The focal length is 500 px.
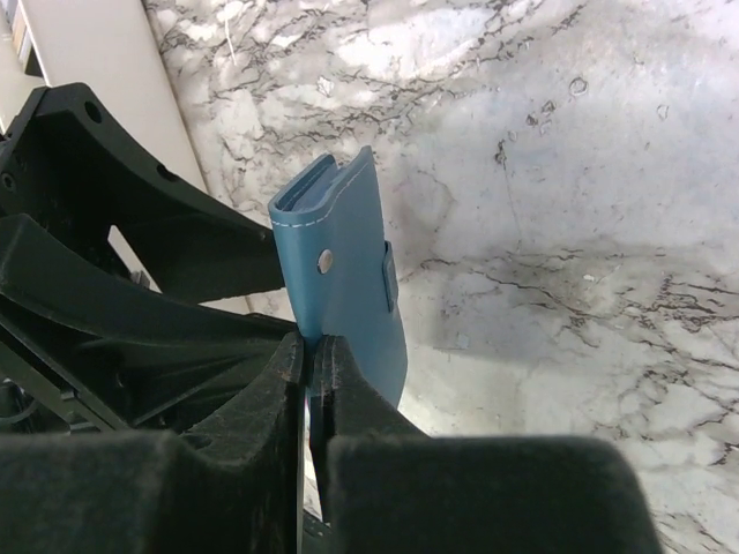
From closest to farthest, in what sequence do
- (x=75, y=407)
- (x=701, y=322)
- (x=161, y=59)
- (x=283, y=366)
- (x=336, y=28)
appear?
(x=283, y=366) → (x=75, y=407) → (x=701, y=322) → (x=336, y=28) → (x=161, y=59)

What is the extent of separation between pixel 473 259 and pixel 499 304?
2.2 cm

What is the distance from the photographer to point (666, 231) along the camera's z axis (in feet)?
0.565

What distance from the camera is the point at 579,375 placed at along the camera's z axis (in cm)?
20.2

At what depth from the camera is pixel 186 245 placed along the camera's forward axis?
19.2 centimetres

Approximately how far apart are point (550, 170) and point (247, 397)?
0.483ft

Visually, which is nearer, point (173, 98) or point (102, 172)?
point (102, 172)

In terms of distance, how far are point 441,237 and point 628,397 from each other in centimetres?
9.7

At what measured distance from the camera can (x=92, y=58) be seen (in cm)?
28.8

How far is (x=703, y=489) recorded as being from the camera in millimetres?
184

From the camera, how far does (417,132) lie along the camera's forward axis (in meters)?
0.222

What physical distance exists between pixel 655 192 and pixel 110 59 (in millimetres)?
302

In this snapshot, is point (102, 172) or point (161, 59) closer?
point (102, 172)

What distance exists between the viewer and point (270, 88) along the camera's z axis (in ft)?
0.891

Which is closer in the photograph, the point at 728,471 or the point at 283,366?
the point at 283,366

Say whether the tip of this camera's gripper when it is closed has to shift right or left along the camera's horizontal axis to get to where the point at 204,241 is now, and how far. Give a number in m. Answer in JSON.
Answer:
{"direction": "left", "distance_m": 0.049}

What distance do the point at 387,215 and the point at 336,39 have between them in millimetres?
87

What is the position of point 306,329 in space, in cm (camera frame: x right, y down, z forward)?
(-1.8, 1.5, 13.8)

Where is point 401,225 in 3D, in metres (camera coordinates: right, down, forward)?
(0.015, -0.024, 0.239)

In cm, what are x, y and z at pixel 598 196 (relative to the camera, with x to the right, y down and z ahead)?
(8.1, -2.9, 18.3)

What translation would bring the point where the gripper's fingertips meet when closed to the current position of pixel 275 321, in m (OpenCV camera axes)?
(-0.017, -0.004, 0.026)

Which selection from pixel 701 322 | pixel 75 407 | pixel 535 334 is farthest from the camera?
pixel 535 334

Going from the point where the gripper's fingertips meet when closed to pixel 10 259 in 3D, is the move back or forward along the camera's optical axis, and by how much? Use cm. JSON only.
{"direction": "back", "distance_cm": 3.8}

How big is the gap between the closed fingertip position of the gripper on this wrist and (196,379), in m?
0.050

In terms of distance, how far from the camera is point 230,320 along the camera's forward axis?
16.2 centimetres

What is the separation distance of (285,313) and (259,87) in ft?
0.439

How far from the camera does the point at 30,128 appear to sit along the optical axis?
147 mm
